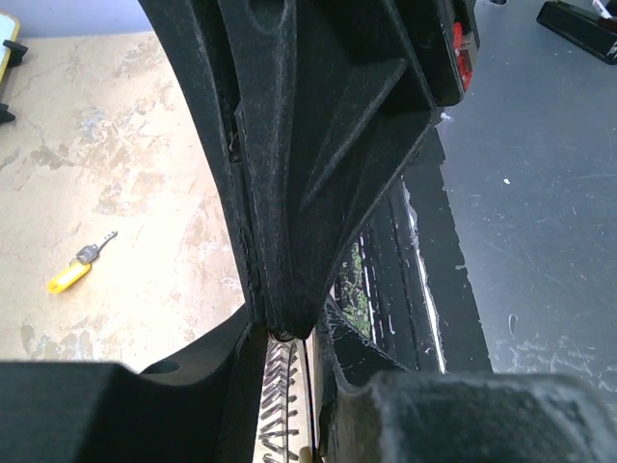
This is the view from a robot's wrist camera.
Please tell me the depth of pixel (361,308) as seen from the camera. Approx. 40.9 centimeters
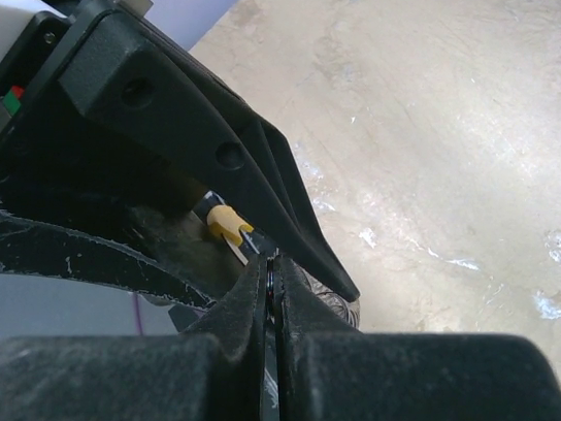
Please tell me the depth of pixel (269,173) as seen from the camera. Approx. 14.5 centimeters
